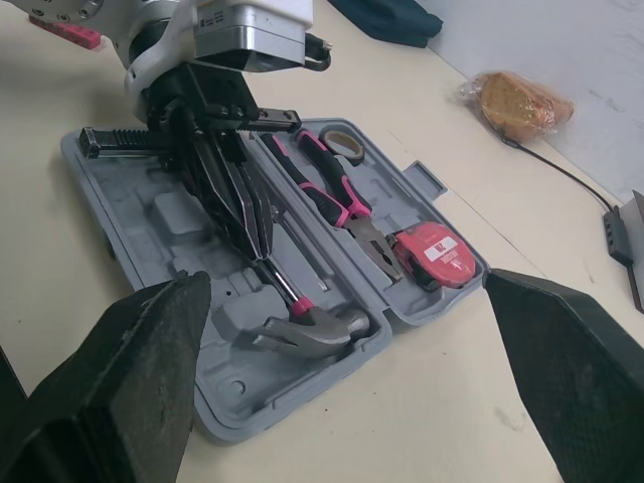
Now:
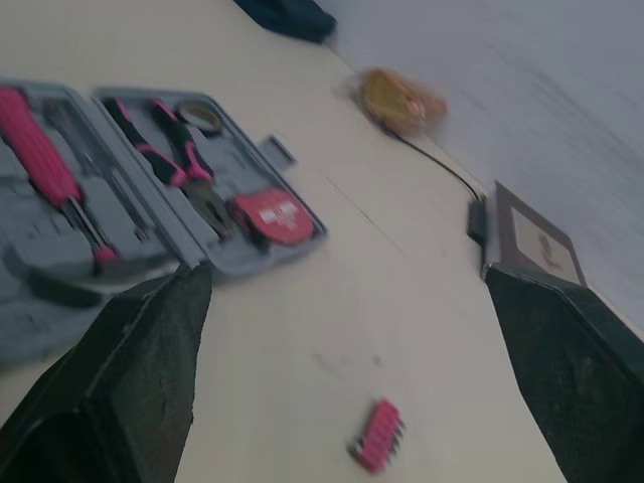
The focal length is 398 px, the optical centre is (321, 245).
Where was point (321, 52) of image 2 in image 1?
[427, 57]
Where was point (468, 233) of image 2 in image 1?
[610, 253]
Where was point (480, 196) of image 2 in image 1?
[614, 208]
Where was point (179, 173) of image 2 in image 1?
[343, 211]
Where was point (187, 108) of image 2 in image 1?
[328, 135]
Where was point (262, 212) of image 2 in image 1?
[425, 250]
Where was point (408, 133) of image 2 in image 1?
[528, 140]
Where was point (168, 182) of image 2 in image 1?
[335, 222]
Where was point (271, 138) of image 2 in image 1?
[416, 163]
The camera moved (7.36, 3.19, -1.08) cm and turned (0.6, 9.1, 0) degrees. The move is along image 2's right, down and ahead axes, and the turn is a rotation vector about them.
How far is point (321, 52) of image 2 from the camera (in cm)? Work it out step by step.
Match in image 1: (427, 57)
Lens distortion: small
Without the rotation = (427, 57) rotated by (-0.6, -9.1, 0) degrees = (361, 67)
Shift in x = 361 - 321 = 40 px
Pixels from centre = 361 - 321 = 40 px
Depth = (focal length * move right - pixels from centre * move ahead) / shift = (398 * 7.36 - 40 * (-1.08)) / 40 = (2929.28 - (-43.2)) / 40 = 2972.48 / 40 = 74.3 cm
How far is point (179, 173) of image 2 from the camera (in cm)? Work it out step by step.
Match in image 1: (343, 211)
Lens distortion: small
Without the rotation = (343, 211) rotated by (-0.6, -9.1, 0) degrees = (280, 215)
Shift in x = 280 - 179 = 101 px
Pixels from centre = 280 - 321 = -41 px
Depth = (focal length * move right - pixels from centre * move ahead) / shift = (398 * 7.36 - (-41) * (-1.08)) / 101 = (2929.28 - 44.28) / 101 = 2885 / 101 = 28.6 cm
